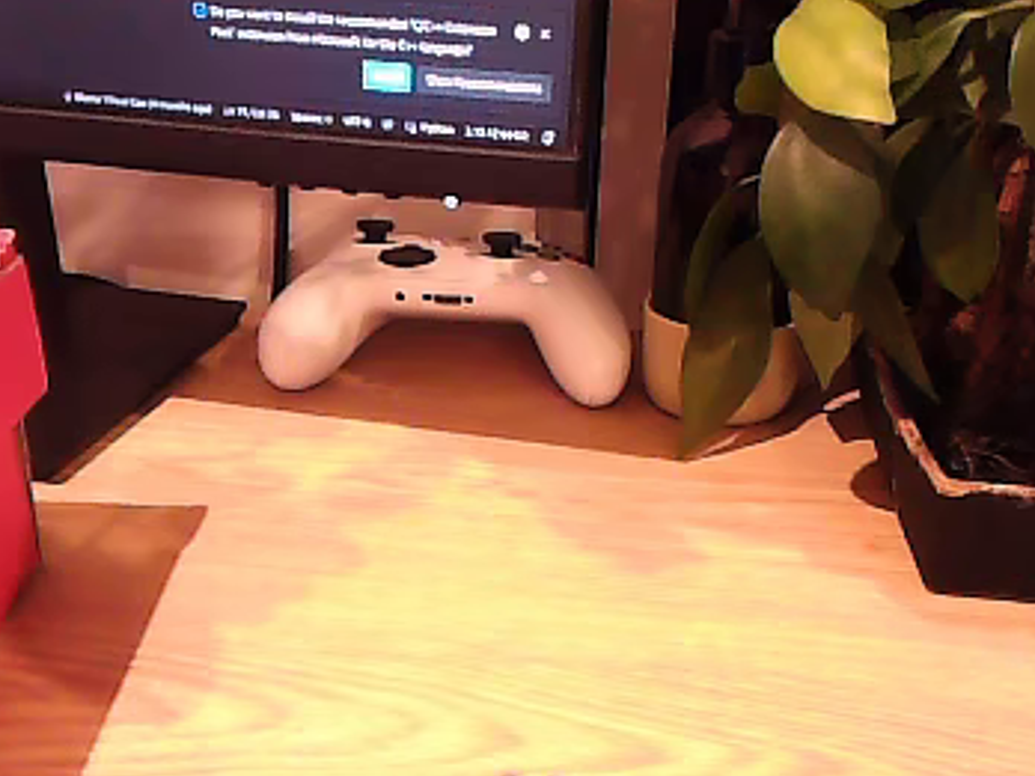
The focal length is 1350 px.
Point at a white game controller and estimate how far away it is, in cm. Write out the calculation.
Position in the image: (379, 280)
Edges: (273, 301), (624, 321)
Apparent size = sqrt((624 - 273)**2 + (321 - 301)**2) = 352 px
Actual size ~ 14.8 cm
Distance = focal length * actual size / apparent size = 1350 * 14.8 / 352 = 56.8 cm
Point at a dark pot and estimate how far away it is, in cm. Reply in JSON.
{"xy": [985, 539], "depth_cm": 42.8}
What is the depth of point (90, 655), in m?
0.40
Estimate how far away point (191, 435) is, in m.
0.54
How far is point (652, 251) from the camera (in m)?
0.56
